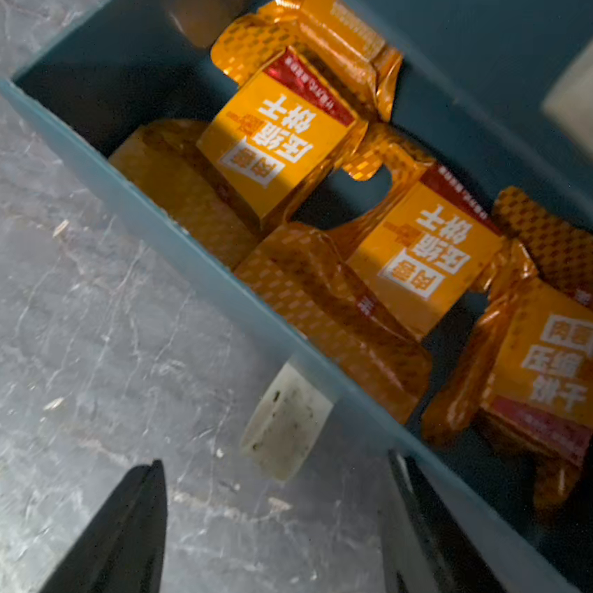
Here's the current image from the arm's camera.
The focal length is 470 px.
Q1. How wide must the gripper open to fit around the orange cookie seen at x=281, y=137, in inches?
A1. It measures about 1.9 inches.

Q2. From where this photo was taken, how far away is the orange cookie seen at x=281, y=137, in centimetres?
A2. Around 15.4 centimetres.

